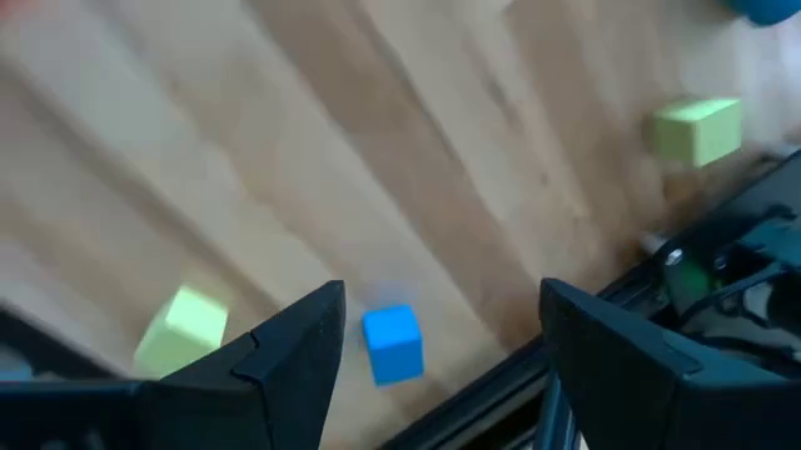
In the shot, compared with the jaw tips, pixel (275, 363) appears lower.
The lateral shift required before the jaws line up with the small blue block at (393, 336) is 1.8 cm left.
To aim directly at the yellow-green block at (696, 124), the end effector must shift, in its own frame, up.
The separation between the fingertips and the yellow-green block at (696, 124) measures 19.9 cm.
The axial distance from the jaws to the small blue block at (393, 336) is 10.1 cm.
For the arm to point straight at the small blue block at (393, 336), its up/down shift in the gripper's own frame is 8.6 cm down.
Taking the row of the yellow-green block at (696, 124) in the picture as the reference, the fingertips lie below it.
